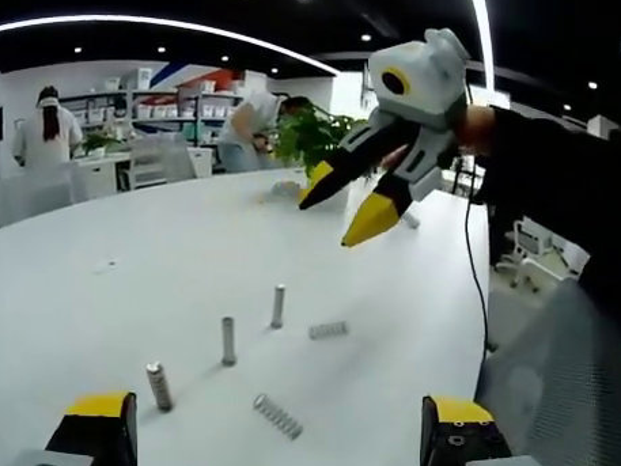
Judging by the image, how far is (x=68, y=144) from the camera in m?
1.623

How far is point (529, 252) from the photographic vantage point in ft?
7.362

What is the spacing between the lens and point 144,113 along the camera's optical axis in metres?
4.491

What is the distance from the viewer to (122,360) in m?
0.244

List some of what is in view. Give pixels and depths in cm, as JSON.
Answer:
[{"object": "pins", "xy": [228, 340], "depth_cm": 26.1}]

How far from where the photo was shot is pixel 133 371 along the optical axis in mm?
235

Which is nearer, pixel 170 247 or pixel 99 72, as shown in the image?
pixel 170 247

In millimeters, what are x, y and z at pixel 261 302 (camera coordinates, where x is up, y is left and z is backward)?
(-98, 69, -397)

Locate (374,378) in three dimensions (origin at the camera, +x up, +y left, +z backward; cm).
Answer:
(-15.6, -7.3, -28.0)

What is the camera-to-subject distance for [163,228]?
625mm

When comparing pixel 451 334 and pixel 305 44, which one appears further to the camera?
pixel 305 44

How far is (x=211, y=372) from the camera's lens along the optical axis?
25.9 centimetres

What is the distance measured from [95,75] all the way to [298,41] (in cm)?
369.3

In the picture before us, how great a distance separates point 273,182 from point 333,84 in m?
5.236

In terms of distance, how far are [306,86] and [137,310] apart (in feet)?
21.227

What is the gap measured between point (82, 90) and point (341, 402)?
5.726 meters

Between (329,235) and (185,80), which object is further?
(185,80)

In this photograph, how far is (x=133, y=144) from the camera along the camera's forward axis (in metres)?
2.382
